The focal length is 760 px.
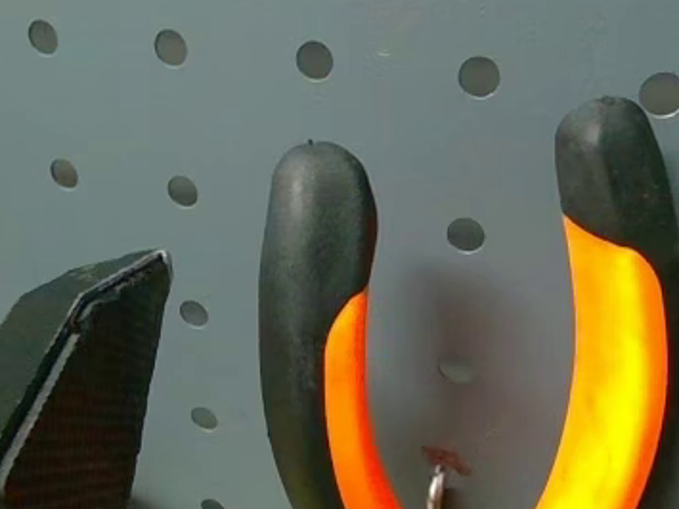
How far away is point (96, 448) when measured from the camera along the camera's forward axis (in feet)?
0.248

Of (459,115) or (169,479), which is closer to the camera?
(459,115)

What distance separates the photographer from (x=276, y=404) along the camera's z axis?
0.108m

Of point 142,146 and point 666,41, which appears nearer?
point 666,41

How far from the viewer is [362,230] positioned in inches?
4.00

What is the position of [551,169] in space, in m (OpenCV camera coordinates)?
(0.035, -0.014, 0.121)

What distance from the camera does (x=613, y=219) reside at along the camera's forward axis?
103 millimetres

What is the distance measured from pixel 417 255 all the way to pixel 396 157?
1.8cm

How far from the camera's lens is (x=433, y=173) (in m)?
0.128

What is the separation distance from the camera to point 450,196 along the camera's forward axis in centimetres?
12.8

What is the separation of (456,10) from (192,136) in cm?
5.4

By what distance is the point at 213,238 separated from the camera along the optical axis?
0.148 m

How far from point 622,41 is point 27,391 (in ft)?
0.304

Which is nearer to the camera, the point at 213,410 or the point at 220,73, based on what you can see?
the point at 220,73

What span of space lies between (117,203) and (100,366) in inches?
3.19

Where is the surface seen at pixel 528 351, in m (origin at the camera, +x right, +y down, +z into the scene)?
(0.034, 0.017, 0.134)

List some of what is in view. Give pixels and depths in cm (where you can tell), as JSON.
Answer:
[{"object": "pliers", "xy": [620, 404], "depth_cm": 11.1}, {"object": "wire hook", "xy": [433, 504]}]

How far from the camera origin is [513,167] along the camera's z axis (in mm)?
123
